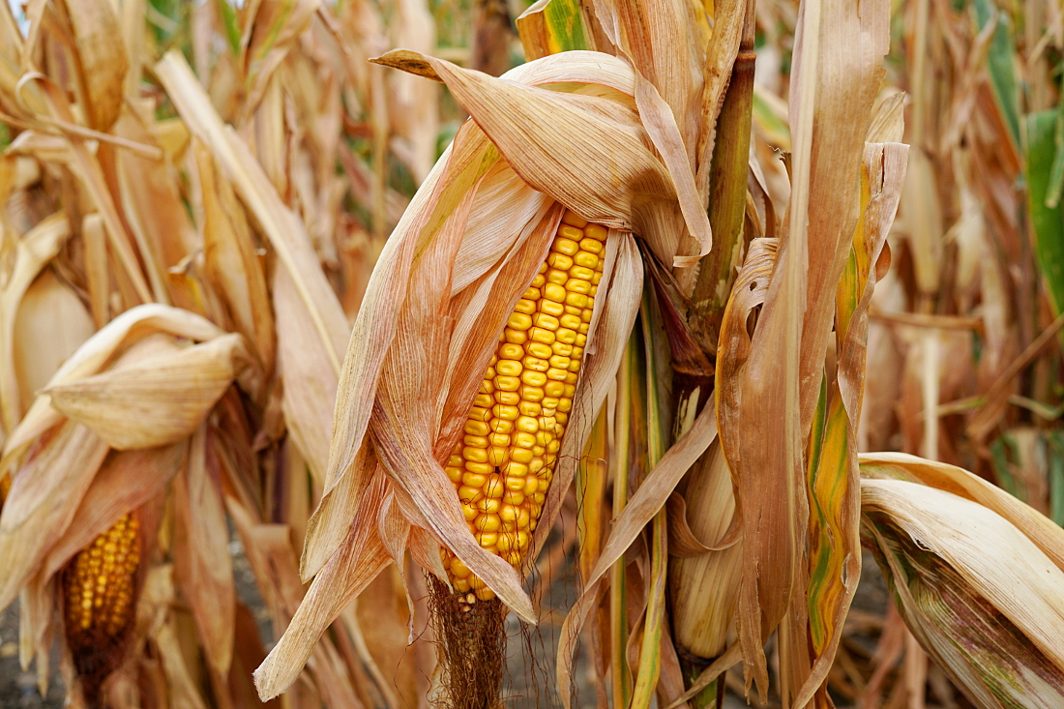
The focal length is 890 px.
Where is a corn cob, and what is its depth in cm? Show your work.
Location: (525, 404)
Opposite edges: (465, 600), (583, 220)
Size in pixels = √((583 − 465)² + (600 − 220)²) = 398 px
Actual size ≈ 16.6 cm
Distance = focal length × actual size ÷ size in pixels = 890 × 16.6 ÷ 398 = 37.1 cm
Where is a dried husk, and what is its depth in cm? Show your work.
Location: (458, 339)
Opposite edges: (278, 691), (581, 57)
Size in pixels = √((581 − 278)² + (691 − 57)²) = 703 px
Actual size ≈ 28.0 cm
Distance = focal length × actual size ÷ size in pixels = 890 × 28.0 ÷ 703 = 35.4 cm
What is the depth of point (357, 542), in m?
0.364
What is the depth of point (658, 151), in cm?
35.7
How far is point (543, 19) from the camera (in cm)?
42.7
